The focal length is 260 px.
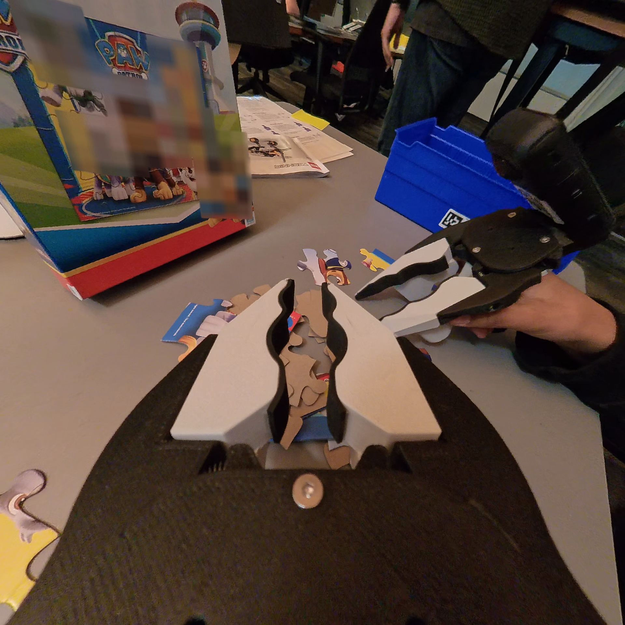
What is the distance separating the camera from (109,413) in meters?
0.166

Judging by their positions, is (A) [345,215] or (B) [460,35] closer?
(A) [345,215]

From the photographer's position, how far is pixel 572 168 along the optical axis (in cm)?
15.2

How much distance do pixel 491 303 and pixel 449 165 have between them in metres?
0.259

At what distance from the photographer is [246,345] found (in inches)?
3.59

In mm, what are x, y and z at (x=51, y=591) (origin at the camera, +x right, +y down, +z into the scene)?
(-41, 44, 41)

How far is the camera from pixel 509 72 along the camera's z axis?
1152 millimetres

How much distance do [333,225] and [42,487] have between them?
0.359m

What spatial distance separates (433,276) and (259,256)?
184 millimetres

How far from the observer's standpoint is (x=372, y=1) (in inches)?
103.96

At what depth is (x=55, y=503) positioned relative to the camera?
13.6 cm

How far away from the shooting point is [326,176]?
1.500 feet

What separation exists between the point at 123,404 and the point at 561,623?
0.208 meters

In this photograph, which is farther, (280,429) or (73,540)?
(280,429)

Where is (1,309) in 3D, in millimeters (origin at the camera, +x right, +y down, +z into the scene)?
(-223, -2, 188)

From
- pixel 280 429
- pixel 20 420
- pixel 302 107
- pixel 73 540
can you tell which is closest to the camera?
pixel 73 540

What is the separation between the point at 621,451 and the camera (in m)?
0.304

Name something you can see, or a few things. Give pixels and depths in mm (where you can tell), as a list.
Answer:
- person (439,67): 883 mm
- blue bin (439,175): 369 mm
- puzzle box (118,152)
